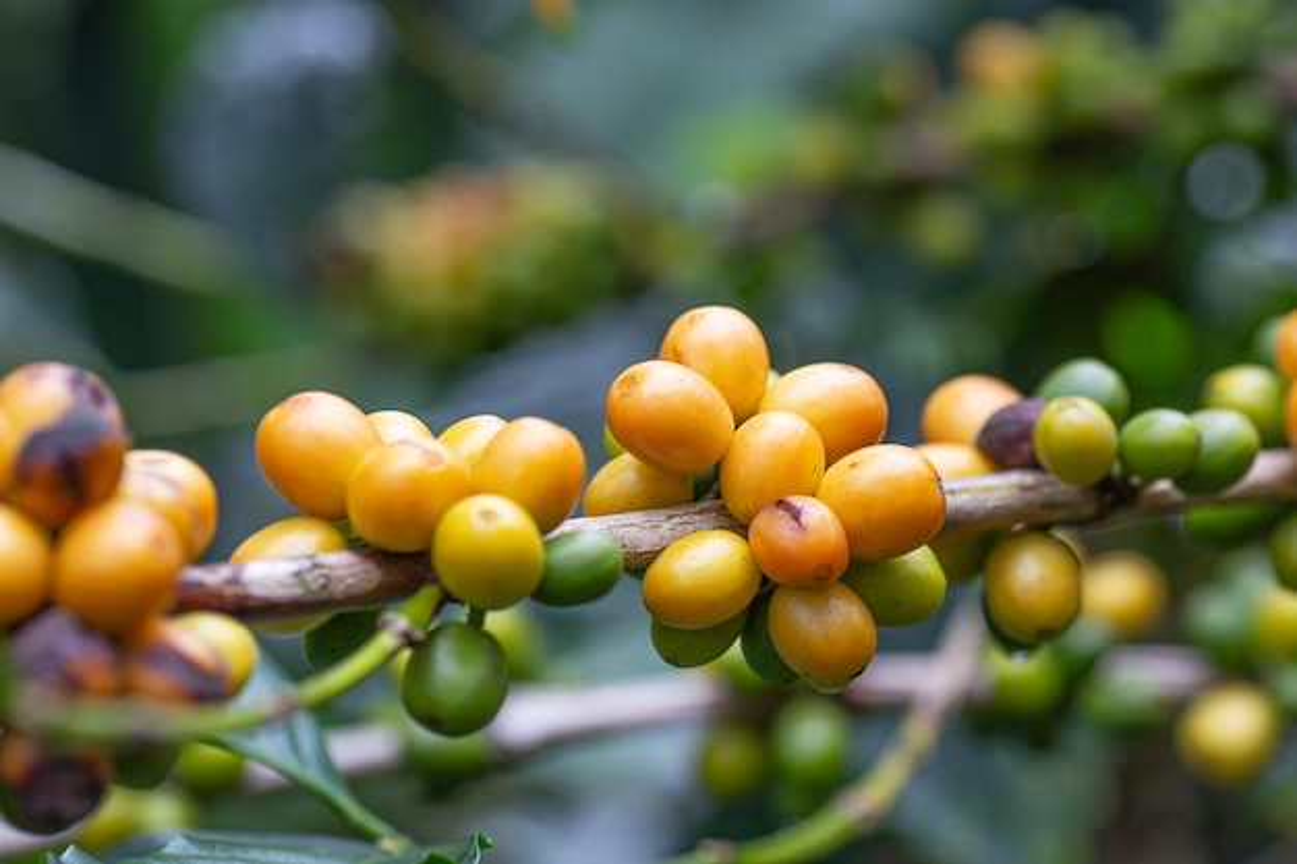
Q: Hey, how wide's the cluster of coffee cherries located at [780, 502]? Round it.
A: 4 cm.
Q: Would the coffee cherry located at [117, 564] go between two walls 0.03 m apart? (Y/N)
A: Y.
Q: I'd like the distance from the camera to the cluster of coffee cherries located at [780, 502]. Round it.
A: 26 cm.
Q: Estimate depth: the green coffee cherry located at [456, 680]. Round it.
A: 26 cm.
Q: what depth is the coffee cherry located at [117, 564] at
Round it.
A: 23 cm.
